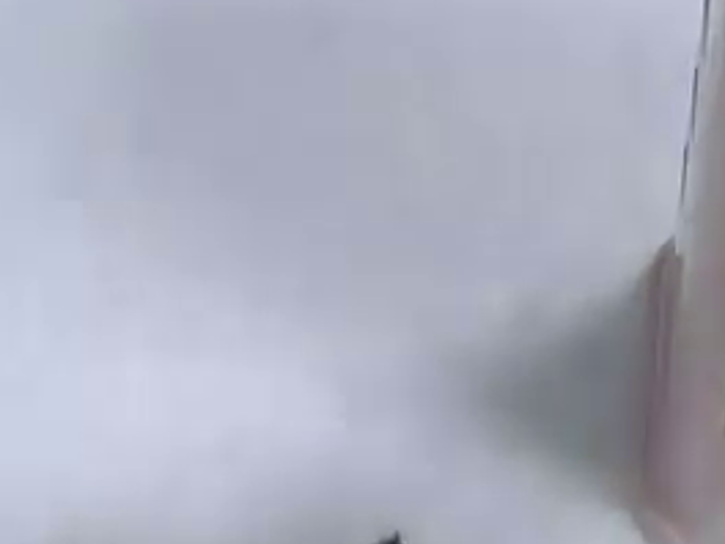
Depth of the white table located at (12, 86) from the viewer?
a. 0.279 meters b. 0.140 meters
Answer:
a
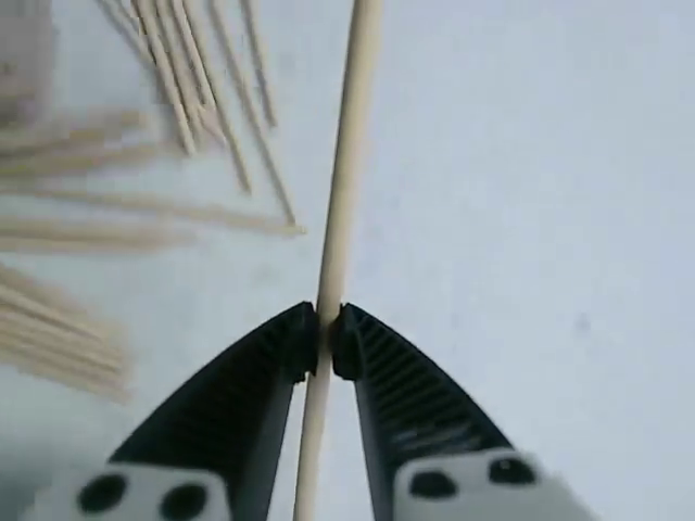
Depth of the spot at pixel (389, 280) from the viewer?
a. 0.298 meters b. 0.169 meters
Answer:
a
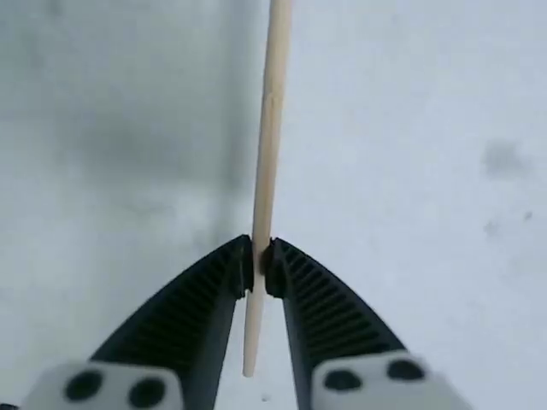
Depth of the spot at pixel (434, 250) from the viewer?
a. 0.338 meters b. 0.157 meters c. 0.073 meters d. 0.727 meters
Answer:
b
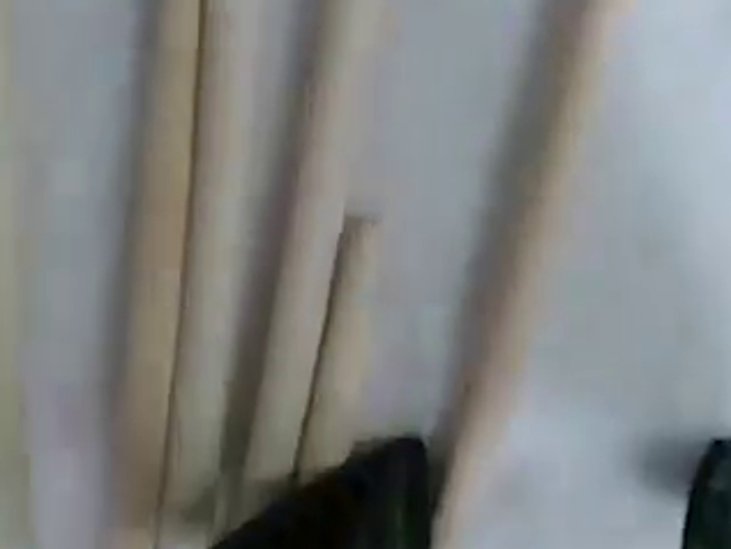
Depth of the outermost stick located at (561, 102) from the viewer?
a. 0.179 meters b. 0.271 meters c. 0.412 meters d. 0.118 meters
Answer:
d
